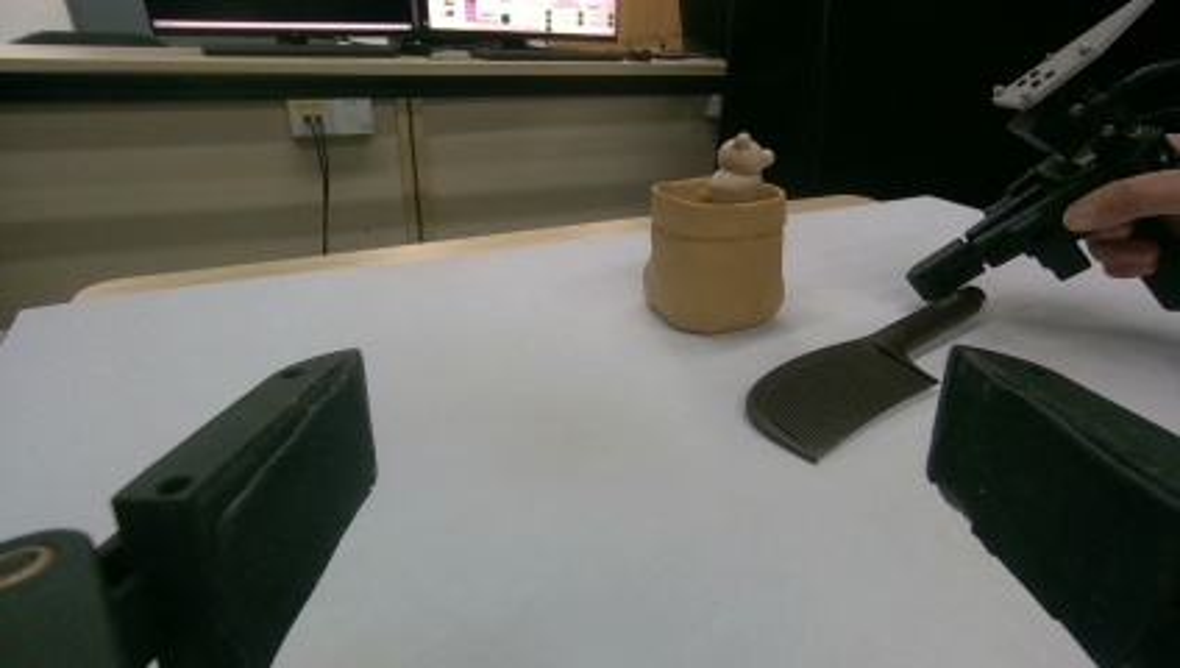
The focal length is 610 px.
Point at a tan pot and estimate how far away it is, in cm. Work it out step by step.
Pixel: (713, 290)
Opposite edges: (652, 256), (780, 256)
Apparent size = 780 − 652 = 128 px
Real size ≈ 7.3 cm
Depth = focal length × real size / apparent size = 610 × 7.3 / 128 = 34.8 cm
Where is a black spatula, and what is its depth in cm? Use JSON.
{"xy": [839, 385], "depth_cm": 29.8}
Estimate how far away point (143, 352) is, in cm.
31.4
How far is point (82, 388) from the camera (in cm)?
28.3
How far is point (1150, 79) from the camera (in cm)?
29.8
